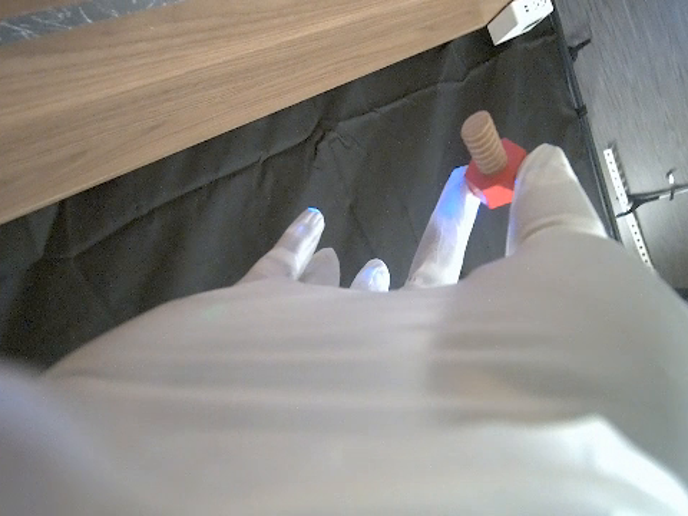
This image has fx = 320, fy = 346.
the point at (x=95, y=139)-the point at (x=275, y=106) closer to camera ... The point at (x=95, y=139).
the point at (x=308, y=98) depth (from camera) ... 55.4 cm.
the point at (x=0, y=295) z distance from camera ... 41.4 cm.
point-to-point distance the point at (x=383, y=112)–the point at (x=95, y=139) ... 45.0 cm.
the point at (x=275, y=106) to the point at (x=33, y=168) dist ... 29.5 cm.
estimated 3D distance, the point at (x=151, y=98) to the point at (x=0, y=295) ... 28.9 cm.
